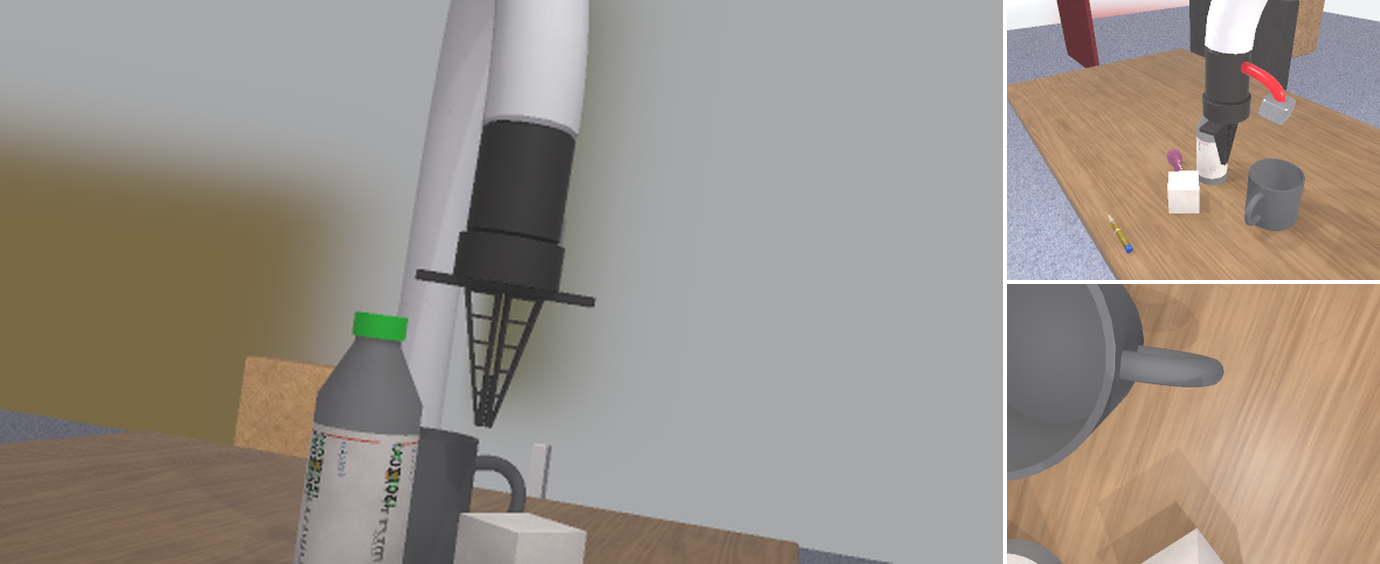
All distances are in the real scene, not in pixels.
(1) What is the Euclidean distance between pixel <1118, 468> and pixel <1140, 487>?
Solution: Roughly 1.5 cm.
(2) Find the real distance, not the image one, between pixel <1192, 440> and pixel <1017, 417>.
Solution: Roughly 8.7 cm.
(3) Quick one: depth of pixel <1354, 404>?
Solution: Roughly 21.5 cm.
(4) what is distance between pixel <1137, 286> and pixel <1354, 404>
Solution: Roughly 12.2 cm.
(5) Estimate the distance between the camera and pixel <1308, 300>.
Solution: Roughly 20.3 cm.
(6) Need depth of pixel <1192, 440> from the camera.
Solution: Roughly 21.8 cm.
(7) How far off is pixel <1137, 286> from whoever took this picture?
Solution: Roughly 20.1 cm.
